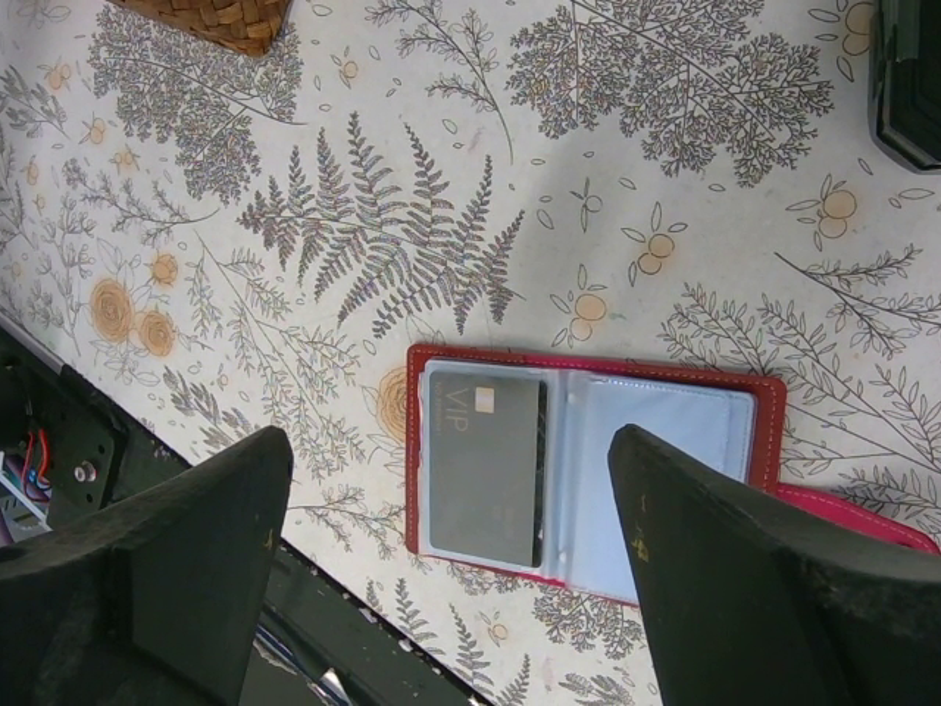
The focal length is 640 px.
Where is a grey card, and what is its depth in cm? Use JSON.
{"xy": [484, 408], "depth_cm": 27.9}
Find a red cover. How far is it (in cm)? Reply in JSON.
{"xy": [765, 389], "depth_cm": 23.5}
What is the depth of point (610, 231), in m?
0.254
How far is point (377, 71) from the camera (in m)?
0.287
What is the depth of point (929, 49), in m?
0.160
